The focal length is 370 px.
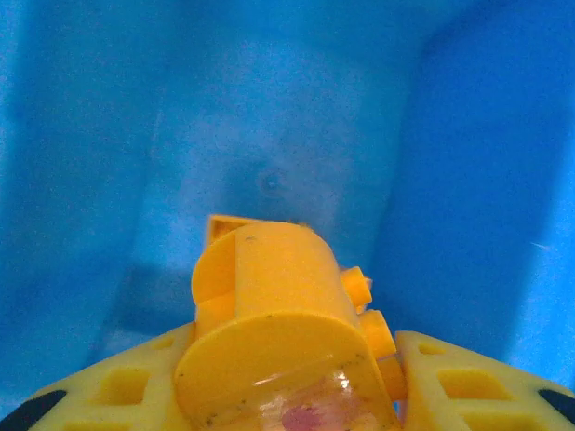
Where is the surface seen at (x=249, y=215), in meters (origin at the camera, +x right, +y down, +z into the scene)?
(-0.020, 0.000, 0.194)

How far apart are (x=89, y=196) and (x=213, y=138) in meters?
0.077

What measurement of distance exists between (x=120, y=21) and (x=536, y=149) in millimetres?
136

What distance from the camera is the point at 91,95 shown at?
4.41 inches

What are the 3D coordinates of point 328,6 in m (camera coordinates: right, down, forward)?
(0.021, -0.108, 0.188)

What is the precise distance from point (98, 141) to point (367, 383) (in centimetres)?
11.2

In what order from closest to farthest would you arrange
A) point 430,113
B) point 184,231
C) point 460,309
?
point 460,309 → point 430,113 → point 184,231

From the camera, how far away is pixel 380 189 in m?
0.200

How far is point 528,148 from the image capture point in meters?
0.105

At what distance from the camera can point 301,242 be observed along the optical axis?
0.082 meters

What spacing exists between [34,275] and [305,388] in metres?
0.084

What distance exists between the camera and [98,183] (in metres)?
0.130

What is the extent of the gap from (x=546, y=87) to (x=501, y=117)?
0.68 inches

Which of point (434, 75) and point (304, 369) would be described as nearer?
point (304, 369)

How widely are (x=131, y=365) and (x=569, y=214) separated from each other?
111 mm

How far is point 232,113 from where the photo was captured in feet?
0.617

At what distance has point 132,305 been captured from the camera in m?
0.190

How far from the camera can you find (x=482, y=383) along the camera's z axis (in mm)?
63

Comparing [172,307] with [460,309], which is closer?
[460,309]

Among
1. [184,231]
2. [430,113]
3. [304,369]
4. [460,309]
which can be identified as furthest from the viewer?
[184,231]

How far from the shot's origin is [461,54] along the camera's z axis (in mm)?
153

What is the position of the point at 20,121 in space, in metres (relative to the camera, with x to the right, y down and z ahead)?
(-0.061, -0.021, 0.083)

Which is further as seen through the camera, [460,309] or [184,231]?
[184,231]
